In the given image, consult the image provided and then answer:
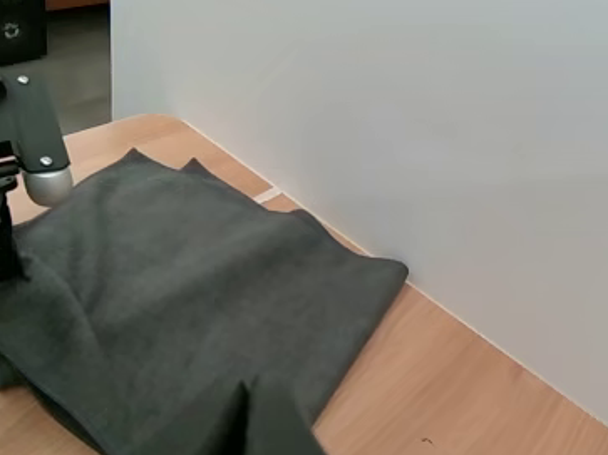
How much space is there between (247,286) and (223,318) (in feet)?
0.165

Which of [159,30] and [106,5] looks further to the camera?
[106,5]

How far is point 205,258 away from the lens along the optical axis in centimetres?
64.8

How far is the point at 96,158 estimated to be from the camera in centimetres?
75.3

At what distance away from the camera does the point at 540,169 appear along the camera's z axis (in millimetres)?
536

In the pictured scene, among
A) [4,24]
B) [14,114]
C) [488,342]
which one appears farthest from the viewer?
[4,24]

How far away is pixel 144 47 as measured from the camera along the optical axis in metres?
0.848

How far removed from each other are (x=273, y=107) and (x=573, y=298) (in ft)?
1.228

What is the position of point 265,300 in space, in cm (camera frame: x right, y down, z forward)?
(-3.6, 6.9, 62.0)

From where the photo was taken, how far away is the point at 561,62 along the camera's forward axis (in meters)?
0.488

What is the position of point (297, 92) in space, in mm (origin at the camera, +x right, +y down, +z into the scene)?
(-7, -144, 694)

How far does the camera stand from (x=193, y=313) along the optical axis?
58.8cm

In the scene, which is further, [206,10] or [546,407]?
[206,10]

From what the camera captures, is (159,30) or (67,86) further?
(67,86)

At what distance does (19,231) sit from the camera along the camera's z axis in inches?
24.94

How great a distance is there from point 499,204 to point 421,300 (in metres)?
0.147

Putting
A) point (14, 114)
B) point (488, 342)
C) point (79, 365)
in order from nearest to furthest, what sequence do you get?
1. point (14, 114)
2. point (79, 365)
3. point (488, 342)

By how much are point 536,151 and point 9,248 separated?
418mm

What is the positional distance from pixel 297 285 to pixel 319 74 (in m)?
0.216

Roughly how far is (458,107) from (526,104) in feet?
0.214

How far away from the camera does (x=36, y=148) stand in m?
0.413

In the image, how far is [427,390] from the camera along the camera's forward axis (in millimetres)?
580

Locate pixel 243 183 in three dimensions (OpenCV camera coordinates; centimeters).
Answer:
(-7.1, -5.2, 77.2)
